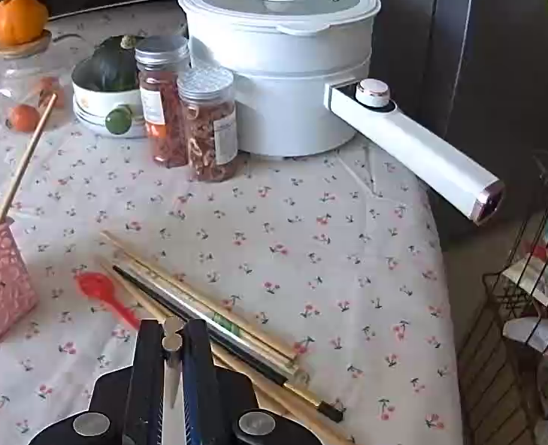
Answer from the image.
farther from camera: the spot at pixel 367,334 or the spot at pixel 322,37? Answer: The spot at pixel 322,37.
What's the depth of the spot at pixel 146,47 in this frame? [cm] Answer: Approx. 45.0 centimeters.
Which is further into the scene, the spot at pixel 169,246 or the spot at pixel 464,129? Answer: The spot at pixel 464,129.
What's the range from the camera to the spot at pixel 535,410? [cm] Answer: Approx. 42.3 centimeters.
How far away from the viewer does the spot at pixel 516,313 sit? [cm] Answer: Approx. 50.3 centimeters.
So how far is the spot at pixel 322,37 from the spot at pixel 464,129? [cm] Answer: Approx. 33.8 centimeters.
